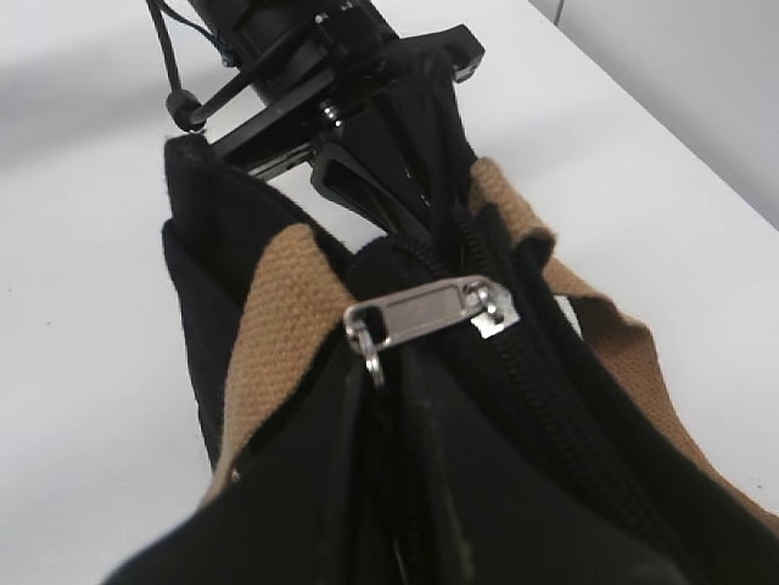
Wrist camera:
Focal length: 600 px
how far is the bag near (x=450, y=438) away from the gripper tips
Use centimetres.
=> 3.8 cm
